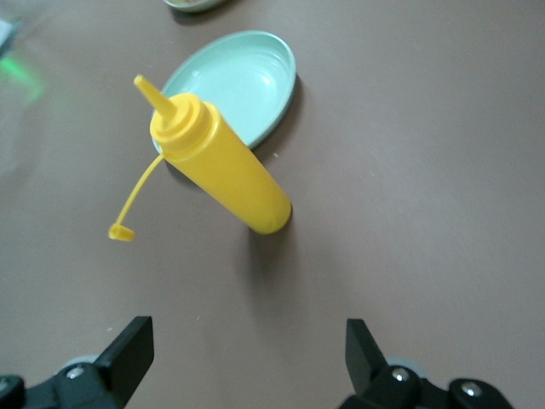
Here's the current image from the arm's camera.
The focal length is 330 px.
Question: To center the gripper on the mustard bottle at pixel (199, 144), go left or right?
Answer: left

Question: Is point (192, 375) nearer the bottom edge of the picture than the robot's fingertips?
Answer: yes

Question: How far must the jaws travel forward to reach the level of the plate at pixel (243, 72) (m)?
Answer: 0.283 m

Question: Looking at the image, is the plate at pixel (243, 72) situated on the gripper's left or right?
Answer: left

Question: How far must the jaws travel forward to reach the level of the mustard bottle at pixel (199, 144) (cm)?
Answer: 4.7 cm

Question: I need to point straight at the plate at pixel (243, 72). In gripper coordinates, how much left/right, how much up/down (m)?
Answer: 0.027 m left; 0.199 m up

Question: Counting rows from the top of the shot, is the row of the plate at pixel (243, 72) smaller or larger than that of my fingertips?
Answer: smaller

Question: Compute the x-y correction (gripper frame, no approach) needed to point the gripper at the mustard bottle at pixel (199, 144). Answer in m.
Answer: 0.034 m left; 0.092 m up

